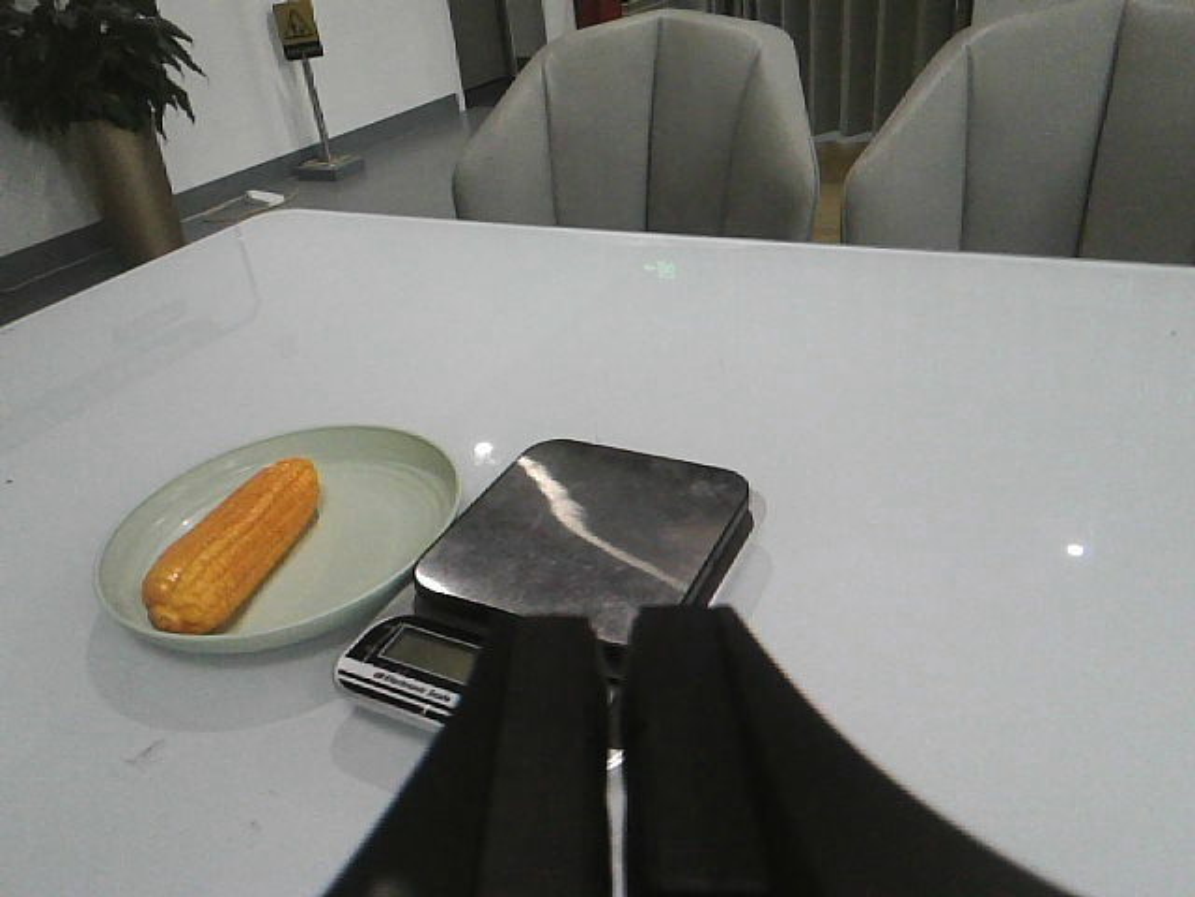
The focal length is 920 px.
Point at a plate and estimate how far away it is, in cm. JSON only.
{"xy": [393, 486], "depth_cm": 57.0}
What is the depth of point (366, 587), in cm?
48.8
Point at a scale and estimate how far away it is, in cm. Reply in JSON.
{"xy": [587, 531], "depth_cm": 46.0}
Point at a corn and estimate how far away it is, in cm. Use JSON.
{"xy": [206, 574], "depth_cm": 46.0}
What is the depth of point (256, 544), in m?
0.490
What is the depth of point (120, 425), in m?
0.704
